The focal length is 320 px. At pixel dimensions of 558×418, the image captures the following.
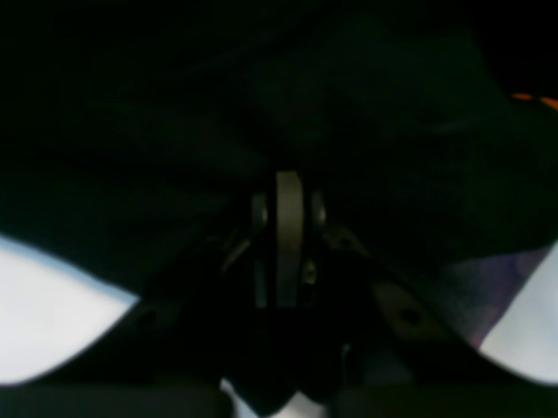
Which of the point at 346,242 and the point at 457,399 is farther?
the point at 346,242

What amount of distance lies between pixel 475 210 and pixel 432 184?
0.024m

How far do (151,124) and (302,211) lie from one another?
0.062 meters

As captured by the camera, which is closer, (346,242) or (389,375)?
(389,375)

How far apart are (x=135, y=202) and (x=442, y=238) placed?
126 mm

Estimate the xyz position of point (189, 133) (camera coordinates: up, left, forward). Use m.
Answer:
(0.027, 0.032, 0.113)

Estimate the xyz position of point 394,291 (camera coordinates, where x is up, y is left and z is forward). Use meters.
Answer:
(-0.018, -0.025, 0.067)

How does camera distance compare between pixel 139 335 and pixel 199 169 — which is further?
pixel 199 169

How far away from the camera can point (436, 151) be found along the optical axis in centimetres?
13.6

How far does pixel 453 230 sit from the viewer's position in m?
0.139

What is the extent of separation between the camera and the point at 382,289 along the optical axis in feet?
0.222

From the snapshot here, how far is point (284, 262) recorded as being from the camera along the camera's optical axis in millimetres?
94

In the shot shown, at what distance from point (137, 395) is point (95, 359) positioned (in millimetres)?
18

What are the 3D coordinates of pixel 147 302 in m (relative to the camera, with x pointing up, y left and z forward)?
(-0.019, 0.027, 0.064)

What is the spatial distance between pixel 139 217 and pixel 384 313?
0.087 meters

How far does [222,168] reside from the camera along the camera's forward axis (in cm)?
11.3

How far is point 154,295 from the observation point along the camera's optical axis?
0.066m

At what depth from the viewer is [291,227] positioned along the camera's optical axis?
0.303 ft

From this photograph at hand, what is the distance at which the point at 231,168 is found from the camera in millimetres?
113

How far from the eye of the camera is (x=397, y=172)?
13.3 centimetres
